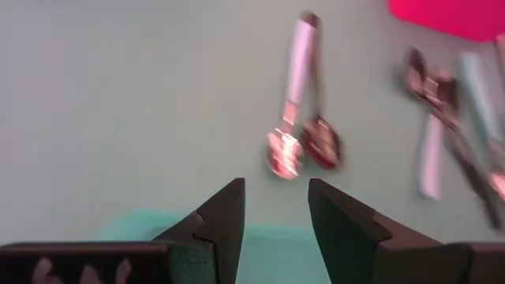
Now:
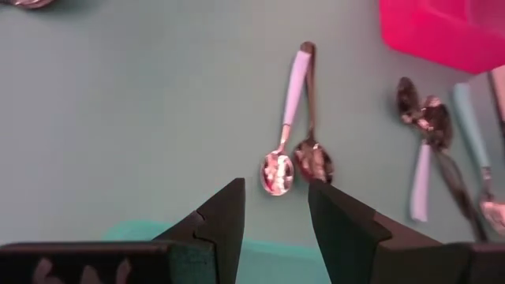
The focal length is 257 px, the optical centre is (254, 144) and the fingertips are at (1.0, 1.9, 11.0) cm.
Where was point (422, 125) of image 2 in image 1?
[431, 100]
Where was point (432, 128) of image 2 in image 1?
[442, 103]
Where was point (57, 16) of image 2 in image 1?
out of view
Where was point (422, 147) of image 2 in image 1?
[431, 121]
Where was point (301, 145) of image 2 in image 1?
[308, 123]
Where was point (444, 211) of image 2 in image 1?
[454, 185]
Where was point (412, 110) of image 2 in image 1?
[420, 84]
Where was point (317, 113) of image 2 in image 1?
[323, 89]
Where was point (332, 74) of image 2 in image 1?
[337, 47]
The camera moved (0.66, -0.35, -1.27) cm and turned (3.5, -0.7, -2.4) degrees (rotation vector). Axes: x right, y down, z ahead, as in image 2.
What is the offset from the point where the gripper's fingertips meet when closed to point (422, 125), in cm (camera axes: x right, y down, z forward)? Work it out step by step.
Match in image 1: (431, 100)
Lens distortion: small
Without the rotation = (431, 100) rotated by (-3.5, 0.7, 2.4) degrees = (436, 123)
Parallax in x = 436 − 422 = 14 px
Pixels from centre = 436 − 254 = 182 px
Depth = (focal length × move right − pixels from centre × move ahead) ÷ parallax = (257 × 0.66 − 182 × (-1.27)) ÷ 14 = (169.62 − (-231.14)) ÷ 14 = 400.76 ÷ 14 = 28.6 cm
Right of the camera ≈ 18.9 cm
Down from the camera ≈ -2.1 cm
Offset = (right, down, depth) − fingertips = (18.9, -2.1, 28.6) − (1.0, 1.9, 11.0) = (17.9, -4.0, 17.6) cm
Is that point where the fingertips would close? no
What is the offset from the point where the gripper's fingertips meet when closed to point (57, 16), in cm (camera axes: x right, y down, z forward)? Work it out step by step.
Match in image 1: out of view, so can't triangulate
Depth ≈ 21.8 cm
Right of the camera ≈ -17.0 cm
Down from the camera ≈ -11.1 cm
Offset = (right, down, depth) − fingertips = (-17.0, -11.1, 21.8) − (1.0, 1.9, 11.0) = (-18.0, -13.0, 10.8) cm
Is that point where the fingertips would close? no
